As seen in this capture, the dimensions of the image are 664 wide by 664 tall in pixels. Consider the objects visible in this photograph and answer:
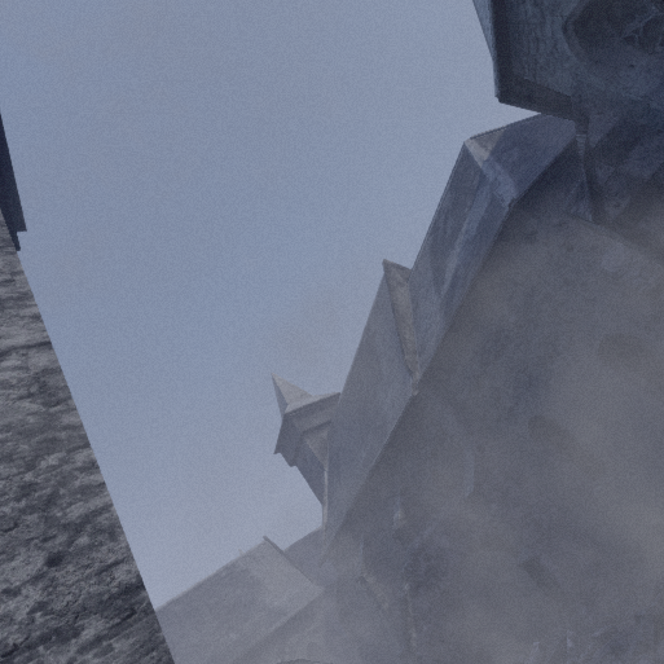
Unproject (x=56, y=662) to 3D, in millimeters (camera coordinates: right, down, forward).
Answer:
(-1504, 1815, 2321)

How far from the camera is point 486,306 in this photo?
10.9 metres

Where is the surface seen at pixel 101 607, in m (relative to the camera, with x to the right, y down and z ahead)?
(-1.38, 1.67, 2.54)

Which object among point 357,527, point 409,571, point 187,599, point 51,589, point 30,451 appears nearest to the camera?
point 51,589

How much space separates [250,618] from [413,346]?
894 inches

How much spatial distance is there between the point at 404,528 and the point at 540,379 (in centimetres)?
720

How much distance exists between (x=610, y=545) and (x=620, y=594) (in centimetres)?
143

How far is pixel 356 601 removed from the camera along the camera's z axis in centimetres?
1983

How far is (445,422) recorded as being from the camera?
12553 millimetres

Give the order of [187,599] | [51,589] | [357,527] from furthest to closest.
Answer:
[187,599] → [357,527] → [51,589]

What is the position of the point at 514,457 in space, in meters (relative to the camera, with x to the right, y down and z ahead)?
(5.13, 3.51, 11.29)

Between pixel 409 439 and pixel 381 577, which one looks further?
pixel 381 577

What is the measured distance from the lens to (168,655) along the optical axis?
2437mm

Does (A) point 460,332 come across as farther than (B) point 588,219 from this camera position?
Yes

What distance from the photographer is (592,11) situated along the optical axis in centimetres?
502

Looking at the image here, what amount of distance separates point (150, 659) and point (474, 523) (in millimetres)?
10637

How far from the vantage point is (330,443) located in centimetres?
2516

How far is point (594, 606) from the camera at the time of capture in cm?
893

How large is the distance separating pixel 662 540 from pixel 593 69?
376 inches

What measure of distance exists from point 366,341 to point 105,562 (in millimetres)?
17871

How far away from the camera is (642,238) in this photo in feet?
17.5

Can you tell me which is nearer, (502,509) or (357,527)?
(502,509)

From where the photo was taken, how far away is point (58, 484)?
3019mm
